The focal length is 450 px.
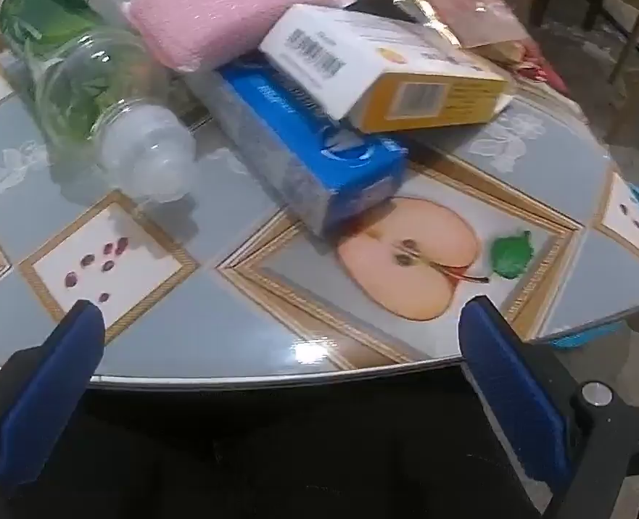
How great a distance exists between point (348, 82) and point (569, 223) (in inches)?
5.48

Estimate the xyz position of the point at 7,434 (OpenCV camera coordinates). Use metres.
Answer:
(-0.052, 0.033, 0.059)

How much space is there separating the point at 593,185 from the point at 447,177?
95 mm

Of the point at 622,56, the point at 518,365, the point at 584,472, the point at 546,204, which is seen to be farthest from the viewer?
the point at 622,56

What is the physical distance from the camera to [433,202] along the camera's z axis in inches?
8.62

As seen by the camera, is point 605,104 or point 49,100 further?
point 605,104

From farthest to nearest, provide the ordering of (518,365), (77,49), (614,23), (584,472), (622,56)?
1. (614,23)
2. (622,56)
3. (77,49)
4. (518,365)
5. (584,472)

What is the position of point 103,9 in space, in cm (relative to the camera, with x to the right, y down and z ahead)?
(-13.0, -14.7, 21.5)

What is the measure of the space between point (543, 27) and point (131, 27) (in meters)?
1.455

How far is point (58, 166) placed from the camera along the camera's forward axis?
0.217 m

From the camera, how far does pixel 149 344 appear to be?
0.569 feet

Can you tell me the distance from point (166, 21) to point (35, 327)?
0.168 metres

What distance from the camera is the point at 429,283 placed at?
0.643 feet

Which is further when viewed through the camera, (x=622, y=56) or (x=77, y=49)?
(x=622, y=56)

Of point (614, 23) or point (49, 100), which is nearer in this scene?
point (49, 100)

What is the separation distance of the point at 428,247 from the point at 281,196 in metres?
0.075

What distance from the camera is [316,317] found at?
0.186 metres

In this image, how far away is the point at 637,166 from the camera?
0.916 metres

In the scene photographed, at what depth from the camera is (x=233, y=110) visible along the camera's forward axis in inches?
8.40

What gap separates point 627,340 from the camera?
2.269 ft

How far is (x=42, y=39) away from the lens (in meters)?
0.191

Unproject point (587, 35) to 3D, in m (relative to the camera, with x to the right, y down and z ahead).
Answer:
(0.976, -0.734, 1.220)

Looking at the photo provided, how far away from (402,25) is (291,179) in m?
0.107
